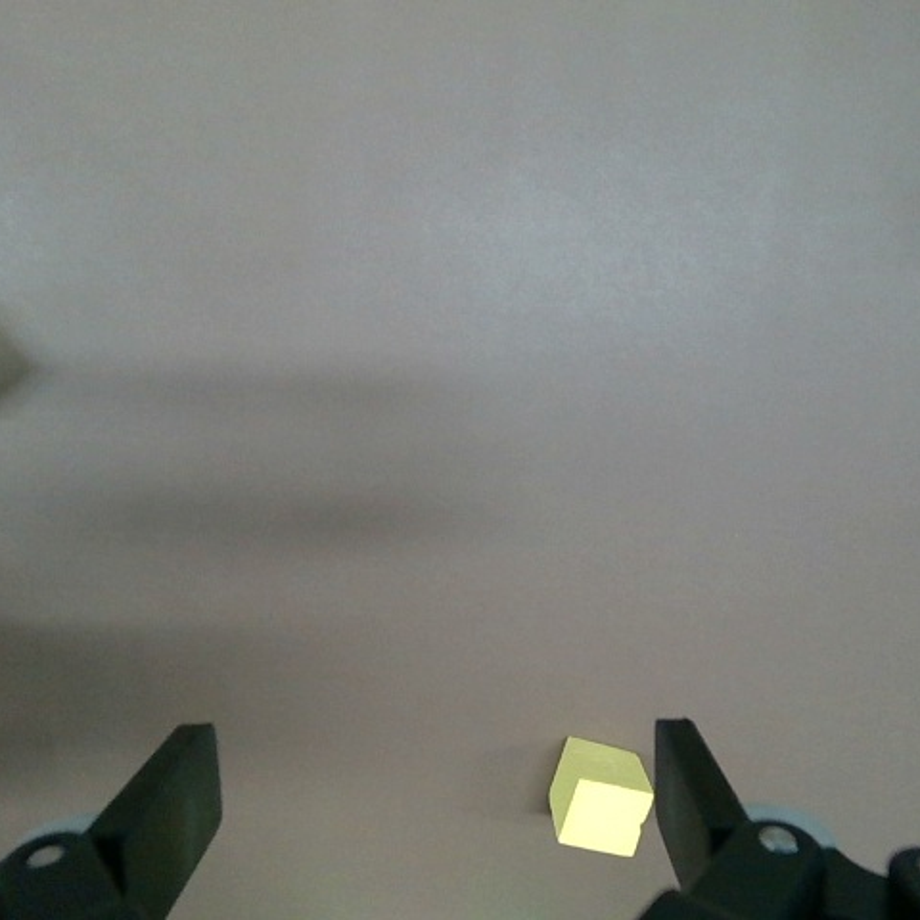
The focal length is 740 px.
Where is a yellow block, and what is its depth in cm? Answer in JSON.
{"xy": [600, 786], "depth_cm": 56.9}
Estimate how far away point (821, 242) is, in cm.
54.6
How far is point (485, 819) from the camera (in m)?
0.636
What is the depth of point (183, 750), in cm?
13.6
